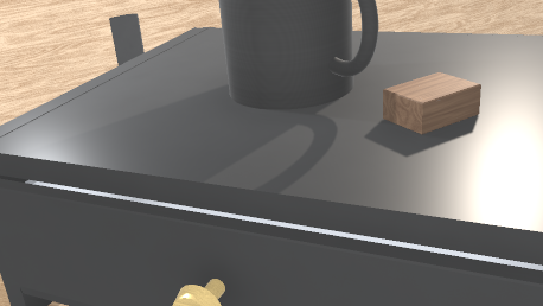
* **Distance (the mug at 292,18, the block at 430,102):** 10.2 cm
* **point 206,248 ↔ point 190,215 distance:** 2.0 cm
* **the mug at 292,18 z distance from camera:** 40.6 cm
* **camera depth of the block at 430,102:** 37.0 cm
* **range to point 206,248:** 34.5 cm
